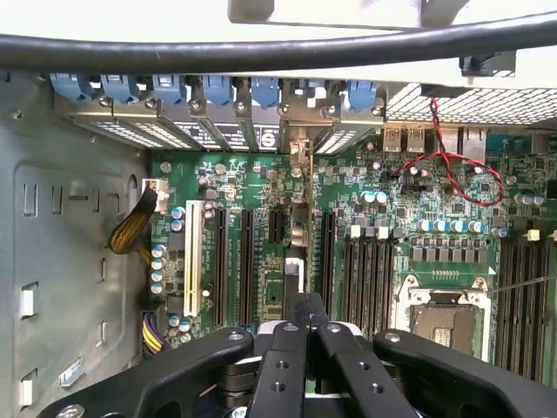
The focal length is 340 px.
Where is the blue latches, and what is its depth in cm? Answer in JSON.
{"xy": [218, 86], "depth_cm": 13.9}
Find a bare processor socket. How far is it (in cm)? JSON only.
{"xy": [445, 318], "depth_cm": 26.8}
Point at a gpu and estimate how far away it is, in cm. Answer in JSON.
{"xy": [296, 260], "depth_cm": 20.0}
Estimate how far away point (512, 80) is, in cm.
11.5
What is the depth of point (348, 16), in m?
0.276
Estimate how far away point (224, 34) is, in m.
0.109
